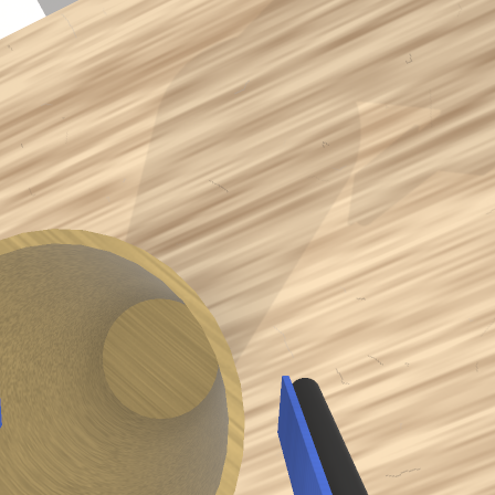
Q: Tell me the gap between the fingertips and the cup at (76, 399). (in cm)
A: 6.4
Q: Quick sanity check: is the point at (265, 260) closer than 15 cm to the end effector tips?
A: yes
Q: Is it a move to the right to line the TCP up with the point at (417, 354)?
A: yes
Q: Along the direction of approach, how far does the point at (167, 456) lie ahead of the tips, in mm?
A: 29
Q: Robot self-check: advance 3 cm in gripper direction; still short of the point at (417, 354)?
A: yes
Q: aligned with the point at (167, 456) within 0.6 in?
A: no
